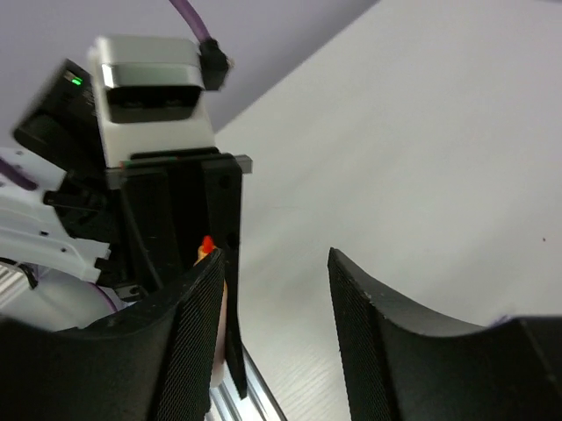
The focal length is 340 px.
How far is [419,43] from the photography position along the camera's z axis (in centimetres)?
60.7

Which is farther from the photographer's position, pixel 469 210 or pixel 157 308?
pixel 469 210

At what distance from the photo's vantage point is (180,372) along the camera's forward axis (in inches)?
3.35

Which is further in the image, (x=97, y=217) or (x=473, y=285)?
(x=473, y=285)

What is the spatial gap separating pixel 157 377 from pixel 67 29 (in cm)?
62.6

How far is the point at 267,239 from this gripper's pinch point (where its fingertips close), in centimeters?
36.6

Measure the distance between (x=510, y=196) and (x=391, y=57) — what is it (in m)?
0.34

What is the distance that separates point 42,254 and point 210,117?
45.7 centimetres

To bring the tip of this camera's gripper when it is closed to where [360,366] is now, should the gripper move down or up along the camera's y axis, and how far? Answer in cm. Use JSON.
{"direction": "down", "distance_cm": 2.2}

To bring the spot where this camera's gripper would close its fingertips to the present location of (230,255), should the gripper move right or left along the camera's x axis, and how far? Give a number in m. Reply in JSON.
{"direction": "left", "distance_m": 0.025}

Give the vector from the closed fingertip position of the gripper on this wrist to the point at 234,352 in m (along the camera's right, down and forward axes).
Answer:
(-0.021, 0.052, 0.027)

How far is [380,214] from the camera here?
463 millimetres

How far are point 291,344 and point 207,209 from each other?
29.2 centimetres

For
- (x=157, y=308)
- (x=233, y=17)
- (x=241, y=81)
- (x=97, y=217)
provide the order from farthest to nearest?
(x=241, y=81) > (x=233, y=17) > (x=97, y=217) > (x=157, y=308)

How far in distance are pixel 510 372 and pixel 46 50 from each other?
2.207 ft

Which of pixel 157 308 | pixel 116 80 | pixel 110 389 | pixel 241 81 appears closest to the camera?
pixel 110 389

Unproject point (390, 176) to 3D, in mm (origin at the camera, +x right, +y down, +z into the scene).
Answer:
(158, -49, 488)

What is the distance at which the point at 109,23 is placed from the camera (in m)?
0.54

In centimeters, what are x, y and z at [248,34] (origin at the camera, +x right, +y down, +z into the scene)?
(-6.0, -35.0, 67.5)

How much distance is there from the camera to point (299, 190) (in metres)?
0.54

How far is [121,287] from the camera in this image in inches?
15.47

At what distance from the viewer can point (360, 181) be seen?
502mm

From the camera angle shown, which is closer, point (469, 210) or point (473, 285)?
point (473, 285)

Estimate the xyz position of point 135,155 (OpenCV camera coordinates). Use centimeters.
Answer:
(-7.6, -3.0, 18.1)

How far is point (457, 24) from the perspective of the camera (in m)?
0.60

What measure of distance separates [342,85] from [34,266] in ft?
2.32

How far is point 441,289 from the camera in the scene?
1.264 ft
